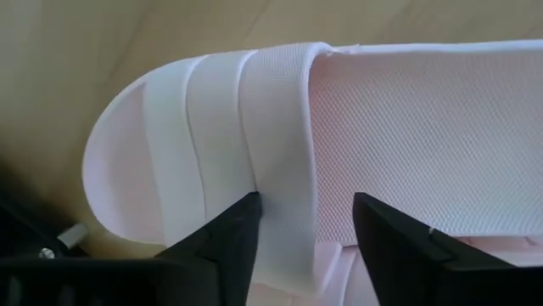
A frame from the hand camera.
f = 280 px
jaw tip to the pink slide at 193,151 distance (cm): 5
